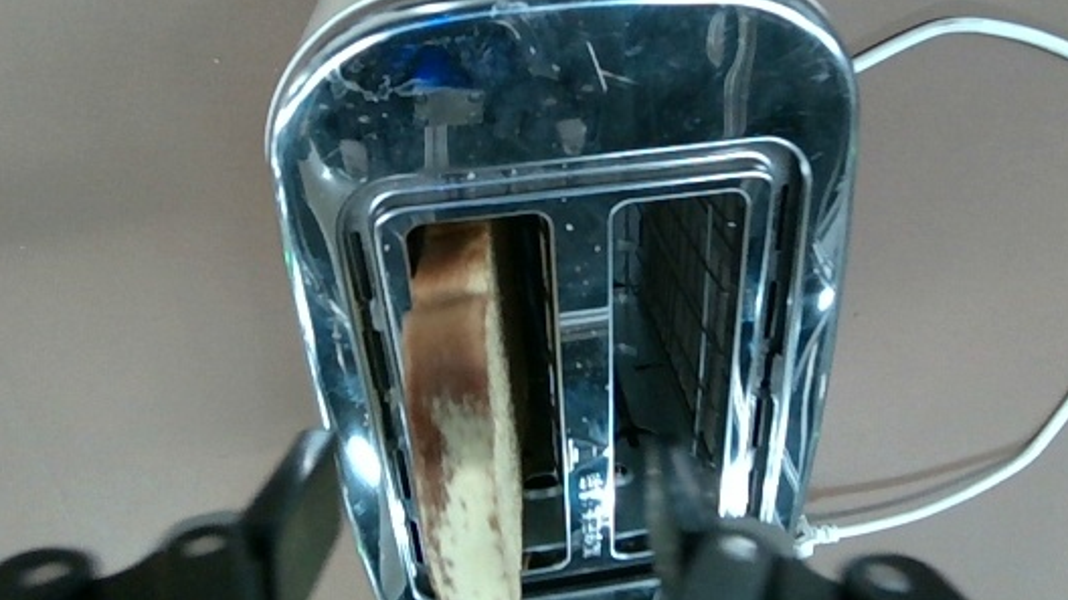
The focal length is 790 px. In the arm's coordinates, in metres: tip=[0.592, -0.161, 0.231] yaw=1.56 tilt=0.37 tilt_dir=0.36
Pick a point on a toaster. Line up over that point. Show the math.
Toaster: at (543, 59)
Where the gripper would land: (493, 421)
Gap right in the picture ≈ 0.018 m
Gap up in the picture ≈ 0.073 m
Picture right, in the arm's axes = (cos(yaw), sin(yaw)) = (cos(1.56), sin(1.56)) = (0.011, 1.000)
Picture up, in the arm's axes = (-sin(yaw), cos(yaw)) = (-1.000, 0.011)
Move = gap right × picture right + gap up × picture up = 0.018 × (0.011, 1.000) + 0.073 × (-1.000, 0.011) = (-0.073, 0.019) m
Target = tip + move = (0.592, -0.161) + (-0.073, 0.019) = (0.519, -0.142) m
Length of the move = √((-0.073)² + 0.019²) = 0.075 m
Lined up before moving (within 0.02 m)? 0.075 ≥ 0.02, so no
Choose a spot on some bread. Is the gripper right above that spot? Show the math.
Bread: at (458, 332)
Where the gripper would land: (493, 421)
Gap right in the picture ≈ -0.006 m
Gap up in the picture ≈ 0.014 m
Picture right, in the arm's axes = (cos(yaw), sin(yaw)) = (cos(1.56), sin(1.56)) = (0.011, 1.000)
Picture up, in the arm's axes = (-sin(yaw), cos(yaw)) = (-1.000, 0.011)
Move = gap right × picture right + gap up × picture up = -0.006 × (0.011, 1.000) + 0.014 × (-1.000, 0.011) = (-0.014, -0.006) m
Target = tip + move = (0.592, -0.161) + (-0.014, -0.006) = (0.578, -0.167) m
Length of the move = √((-0.014)² + (-0.006)²) = 0.015 m
Lined up (within 0.02 m)? 0.015 < 0.02, so yes
